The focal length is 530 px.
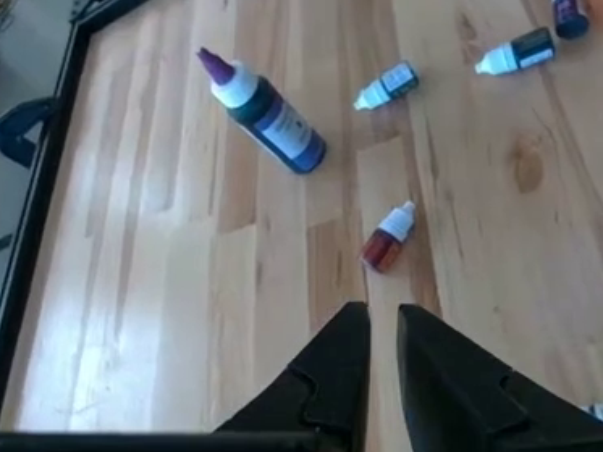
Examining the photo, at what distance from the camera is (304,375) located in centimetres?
7.2

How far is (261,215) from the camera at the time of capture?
399mm

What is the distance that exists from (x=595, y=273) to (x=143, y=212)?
0.371 m

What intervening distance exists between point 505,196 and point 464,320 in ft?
0.253

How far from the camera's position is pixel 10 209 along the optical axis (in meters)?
2.411

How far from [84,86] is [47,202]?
0.162m

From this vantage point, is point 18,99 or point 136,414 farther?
point 18,99

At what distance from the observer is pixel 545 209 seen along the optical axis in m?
0.282

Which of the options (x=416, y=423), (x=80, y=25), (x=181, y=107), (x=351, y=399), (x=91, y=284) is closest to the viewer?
(x=351, y=399)

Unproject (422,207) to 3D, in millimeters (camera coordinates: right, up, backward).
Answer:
(76, 12, -325)

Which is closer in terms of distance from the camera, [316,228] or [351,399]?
[351,399]

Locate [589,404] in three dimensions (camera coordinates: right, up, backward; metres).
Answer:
(0.134, -0.083, -0.230)

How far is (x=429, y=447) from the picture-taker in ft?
0.264

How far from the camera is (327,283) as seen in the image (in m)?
0.340

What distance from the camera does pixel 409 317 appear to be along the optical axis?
0.321 feet

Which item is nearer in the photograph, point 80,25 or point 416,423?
point 416,423

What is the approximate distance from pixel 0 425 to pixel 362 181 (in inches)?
14.77

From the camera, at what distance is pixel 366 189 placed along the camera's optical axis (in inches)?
14.00

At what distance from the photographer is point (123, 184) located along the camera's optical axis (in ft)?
1.701

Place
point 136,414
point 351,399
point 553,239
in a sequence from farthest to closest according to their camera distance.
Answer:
1. point 136,414
2. point 553,239
3. point 351,399

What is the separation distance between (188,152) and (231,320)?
0.182 metres

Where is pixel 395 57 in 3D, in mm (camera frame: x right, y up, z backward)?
(71, 128, -395)

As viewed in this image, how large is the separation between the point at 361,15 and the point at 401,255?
22.6 cm
